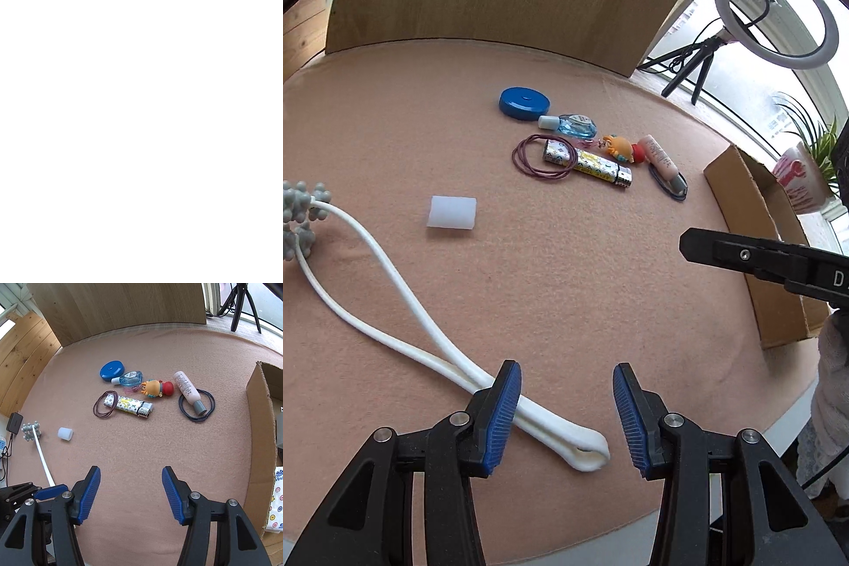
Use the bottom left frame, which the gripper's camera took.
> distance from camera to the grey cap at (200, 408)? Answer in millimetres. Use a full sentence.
The grey cap at (200, 408) appears at a camera distance of 166 millimetres.
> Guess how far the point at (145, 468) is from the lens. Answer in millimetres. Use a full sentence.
The point at (145, 468) appears at a camera distance of 166 millimetres.
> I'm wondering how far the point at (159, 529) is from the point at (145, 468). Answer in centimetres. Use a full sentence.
The actual distance between the point at (145, 468) and the point at (159, 529) is close to 8.4 centimetres.
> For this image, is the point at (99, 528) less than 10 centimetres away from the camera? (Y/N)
N
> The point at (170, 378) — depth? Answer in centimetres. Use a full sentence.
The camera is separated from the point at (170, 378) by 21.2 centimetres.
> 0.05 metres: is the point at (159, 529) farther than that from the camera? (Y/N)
Y
